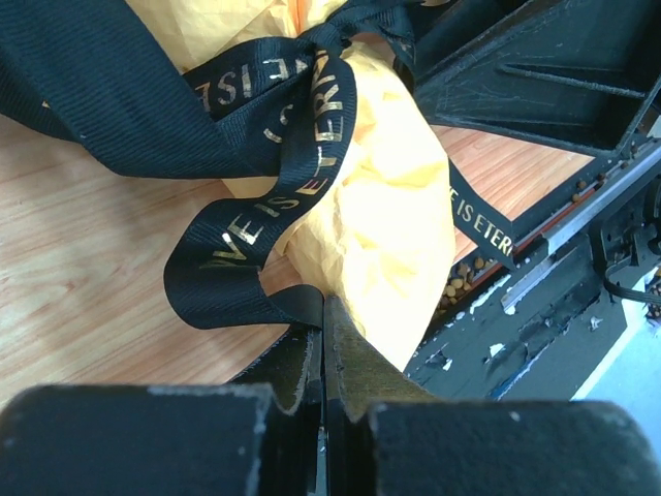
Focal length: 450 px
Which has the lower depth value, point (42, 327) or point (496, 274)? -> Point (42, 327).
How far into the scene is point (188, 122), counting from the camera? Measure in millimeters. -> About 114 millimetres.
Give me the range from the camera to point (64, 365). Measure in millimeters. -> About 144 millimetres.
Depth to point (6, 186), please. Measure in millimeters. -> About 134 millimetres.
How far is point (358, 64) from me, looking through this camera? Measure in millimeters. -> About 143 millimetres.
Find the distance between point (167, 30) and point (42, 327). Measure in millimeters. -> About 99 millimetres.
Please report the distance between the lens and point (167, 30). Measure in millimeters. -> About 126 millimetres.
